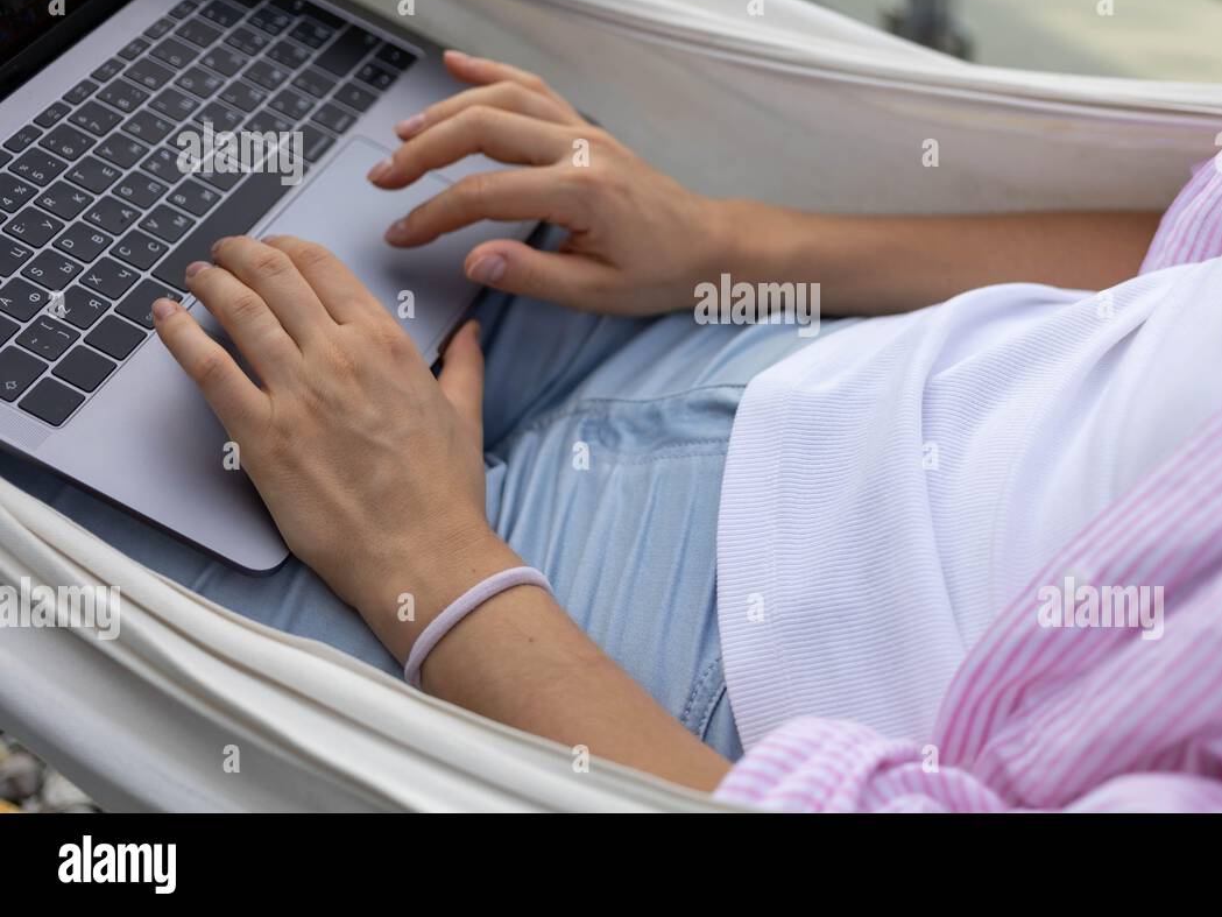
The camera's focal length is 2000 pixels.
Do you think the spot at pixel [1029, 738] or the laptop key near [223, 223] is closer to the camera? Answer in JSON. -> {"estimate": "spot at pixel [1029, 738]"}
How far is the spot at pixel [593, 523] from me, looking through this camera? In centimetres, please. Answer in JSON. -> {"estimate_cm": 91.4}
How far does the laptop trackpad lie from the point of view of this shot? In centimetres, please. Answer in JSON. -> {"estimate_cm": 96.8}
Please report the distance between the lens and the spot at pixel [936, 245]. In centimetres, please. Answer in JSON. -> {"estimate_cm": 106.3}
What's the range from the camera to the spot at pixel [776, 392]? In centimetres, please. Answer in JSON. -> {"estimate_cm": 91.3}
